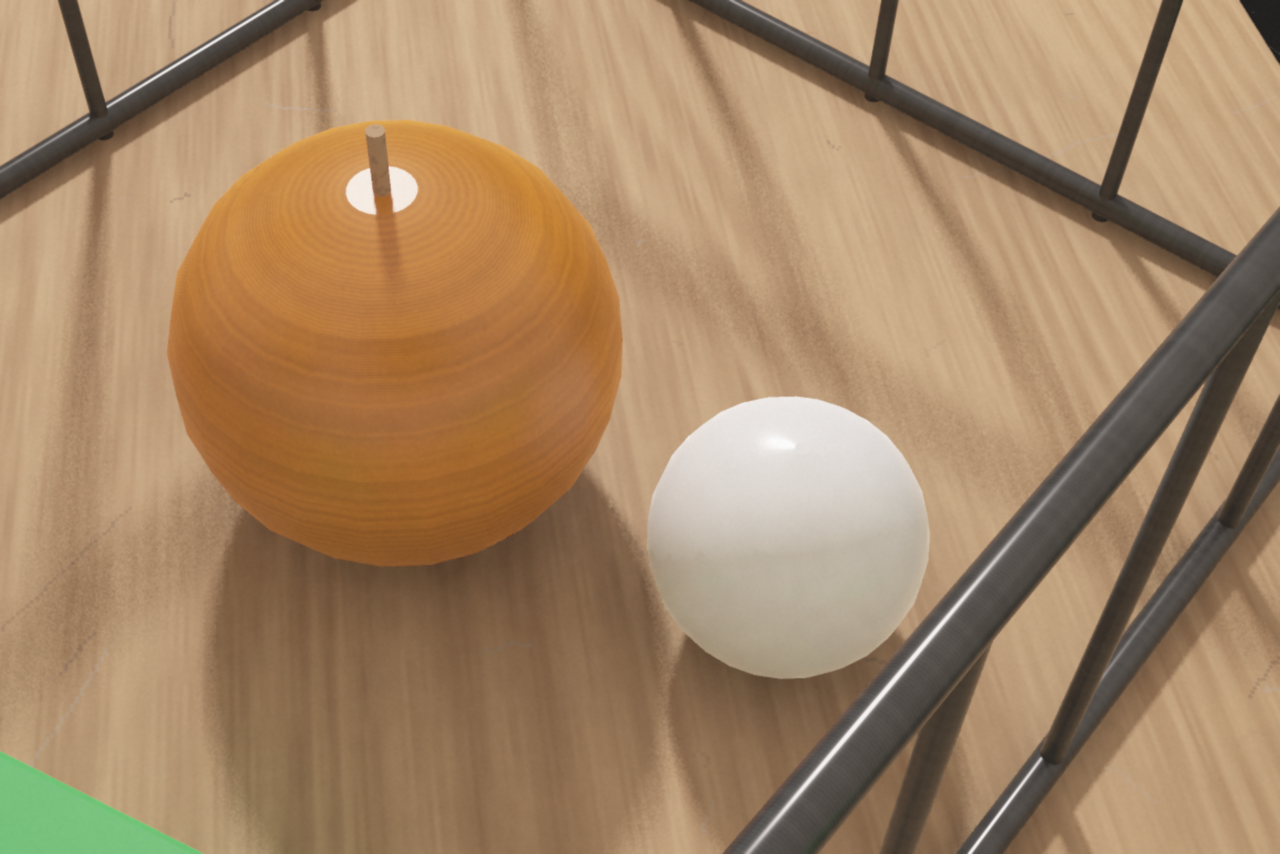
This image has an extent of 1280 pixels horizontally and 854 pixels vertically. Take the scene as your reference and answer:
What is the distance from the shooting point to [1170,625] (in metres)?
0.248

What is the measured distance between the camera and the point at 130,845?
185 mm

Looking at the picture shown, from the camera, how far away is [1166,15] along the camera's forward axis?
0.274 metres

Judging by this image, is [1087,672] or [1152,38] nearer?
[1087,672]

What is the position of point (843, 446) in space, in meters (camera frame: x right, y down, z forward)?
(0.027, 0.003, 0.223)

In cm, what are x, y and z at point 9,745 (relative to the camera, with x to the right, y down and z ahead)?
(-8.8, 4.5, 23.4)

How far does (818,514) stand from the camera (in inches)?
8.55

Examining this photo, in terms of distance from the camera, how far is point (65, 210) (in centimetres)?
30.2

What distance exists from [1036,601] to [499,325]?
96mm

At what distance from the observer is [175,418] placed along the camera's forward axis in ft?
0.893

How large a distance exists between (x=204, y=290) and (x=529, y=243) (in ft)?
0.143

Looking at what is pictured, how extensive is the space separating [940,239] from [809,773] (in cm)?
20.3

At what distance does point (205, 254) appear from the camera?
0.225 m

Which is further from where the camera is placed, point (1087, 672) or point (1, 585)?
point (1, 585)

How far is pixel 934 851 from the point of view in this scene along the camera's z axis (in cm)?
22.8

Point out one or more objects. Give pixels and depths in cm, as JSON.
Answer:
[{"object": "ball", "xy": [788, 537], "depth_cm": 21.7}]

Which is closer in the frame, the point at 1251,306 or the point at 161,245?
the point at 1251,306

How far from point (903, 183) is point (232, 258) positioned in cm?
14.2
